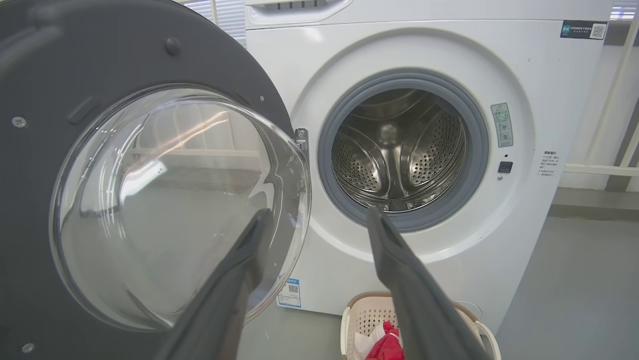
the point at (62, 187) depth value	17 cm.
the point at (193, 173) depth value	24 cm.
the point at (534, 348) depth value	55 cm.
